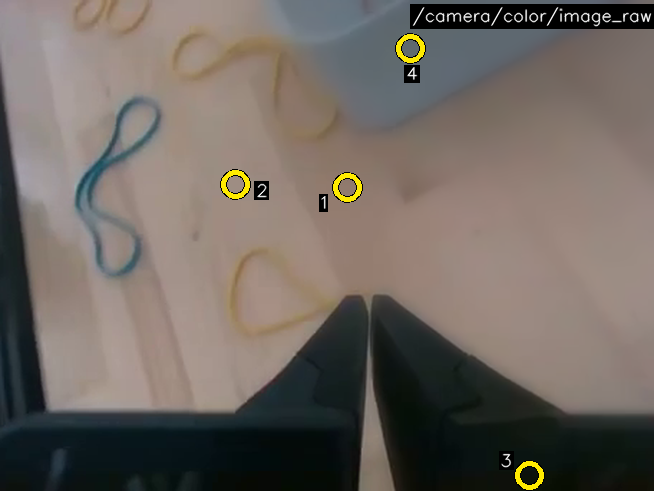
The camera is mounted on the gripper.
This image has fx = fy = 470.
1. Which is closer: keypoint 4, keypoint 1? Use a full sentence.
Comparing how far keypoint 4 and keypoint 1 are from the camera, the nearer is keypoint 4.
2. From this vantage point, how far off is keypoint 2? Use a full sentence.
From the viewpoint of this photo, keypoint 2 is 26.7 cm away.
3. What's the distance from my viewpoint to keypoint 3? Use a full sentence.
Keypoint 3 has a depth from the camera of 4.3 cm.
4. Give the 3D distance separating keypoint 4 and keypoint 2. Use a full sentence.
The distance of keypoint 4 from keypoint 2 is about 12.4 cm.
